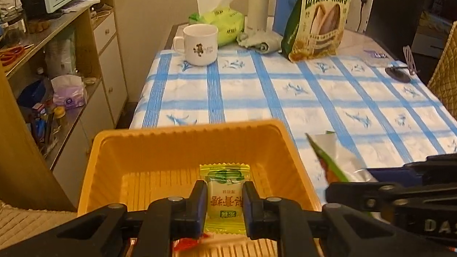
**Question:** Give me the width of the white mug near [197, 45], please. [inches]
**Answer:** 4.2 in.

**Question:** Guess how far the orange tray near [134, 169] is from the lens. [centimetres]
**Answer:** 38.7 cm.

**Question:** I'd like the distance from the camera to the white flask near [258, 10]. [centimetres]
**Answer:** 82.7 cm.

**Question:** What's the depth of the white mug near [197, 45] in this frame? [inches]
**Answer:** 24.1 in.

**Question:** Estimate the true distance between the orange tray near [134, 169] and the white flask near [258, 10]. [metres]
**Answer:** 0.659 m.

